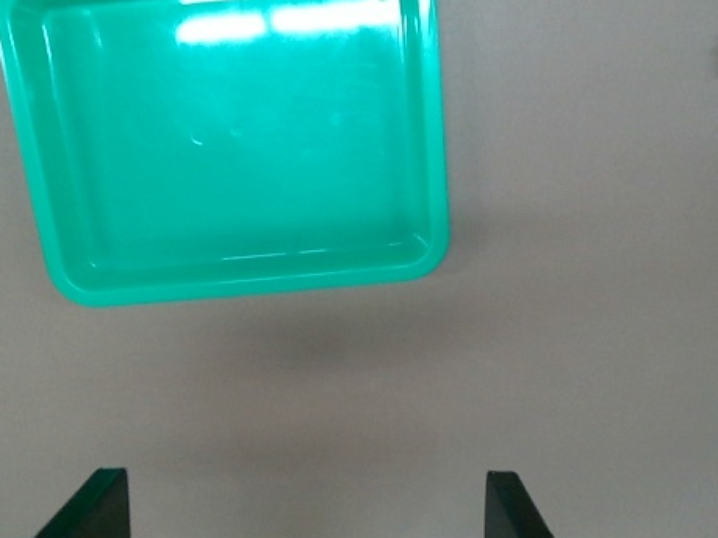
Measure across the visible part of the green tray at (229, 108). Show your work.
Real size ≈ 32.9 cm
Opposite edges: (19, 142), (440, 102)
Size in pixels = √((440 - 19)² + (142 - 102)²) = 423 px
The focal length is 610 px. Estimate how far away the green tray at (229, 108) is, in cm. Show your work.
Depth = focal length × real size / size in pixels = 610 × 32.9 / 423 = 47.4 cm
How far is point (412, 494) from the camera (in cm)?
58.1
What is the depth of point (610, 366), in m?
0.55
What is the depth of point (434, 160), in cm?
47.3
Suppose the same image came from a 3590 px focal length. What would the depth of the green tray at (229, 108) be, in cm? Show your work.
Depth = focal length × real size / size in pixels = 3590 × 32.9 / 423 = 279.2 cm
